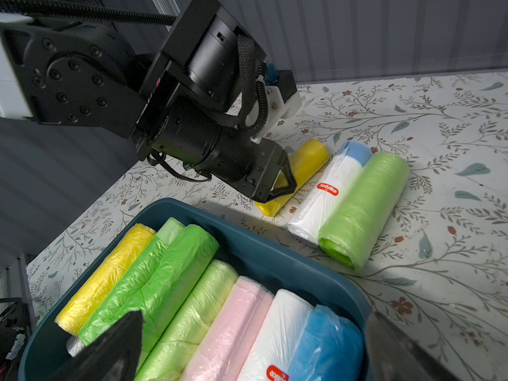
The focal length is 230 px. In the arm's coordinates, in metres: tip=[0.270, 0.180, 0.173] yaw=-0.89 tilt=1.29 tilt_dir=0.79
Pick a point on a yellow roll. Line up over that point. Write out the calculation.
Yellow roll: pixel (73, 316)
Going straight down, the gripper lands at: (310, 378)
Gap right in the image ≈ -0.250 m
Gap up in the image ≈ 0.060 m
Image right, in the arm's axes = (cos(yaw), sin(yaw)) = (cos(-0.89), sin(-0.89)) = (0.629, -0.777)
Image up, in the arm's axes = (-sin(yaw), cos(yaw)) = (0.777, 0.629)
Move = gap right × image right + gap up × image up = -0.250 × (0.629, -0.777) + 0.060 × (0.777, 0.629) = (-0.111, 0.232) m
Goal = tip + move = (0.270, 0.180) + (-0.111, 0.232) = (0.159, 0.412) m
Length of the move = √((-0.111)² + 0.232²) = 0.257 m
Lined up before moving (within 0.02 m)? 0.257 ≥ 0.02, so no
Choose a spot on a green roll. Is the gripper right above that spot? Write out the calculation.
Green roll: pixel (349, 233)
Going straight down, the gripper lands at: (310, 378)
Gap right in the image ≈ 0.059 m
Gap up in the image ≈ 0.109 m
Image right, in the arm's axes = (cos(yaw), sin(yaw)) = (cos(-0.89), sin(-0.89)) = (0.629, -0.777)
Image up, in the arm's axes = (-sin(yaw), cos(yaw)) = (0.777, 0.629)
Move = gap right × image right + gap up × image up = 0.059 × (0.629, -0.777) + 0.109 × (0.777, 0.629) = (0.122, 0.023) m
Goal = tip + move = (0.270, 0.180) + (0.122, 0.023) = (0.392, 0.203) m
Length of the move = √(0.122² + 0.023²) = 0.124 m
Lined up (within 0.02 m)? 0.124 ≥ 0.02, so no
